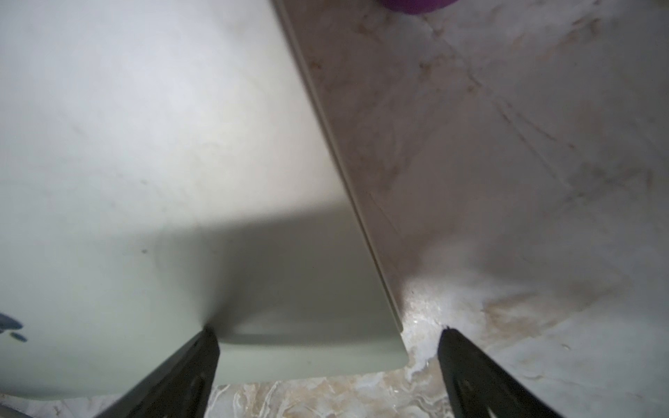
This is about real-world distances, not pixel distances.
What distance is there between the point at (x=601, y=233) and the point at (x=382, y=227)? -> My estimate is 9.7 centimetres.
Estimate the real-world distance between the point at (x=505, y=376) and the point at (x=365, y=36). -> Best guess: 14.4 centimetres.
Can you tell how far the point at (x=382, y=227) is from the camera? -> Somewhere near 13.3 centimetres.
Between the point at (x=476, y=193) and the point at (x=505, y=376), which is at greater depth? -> My answer is the point at (x=476, y=193).
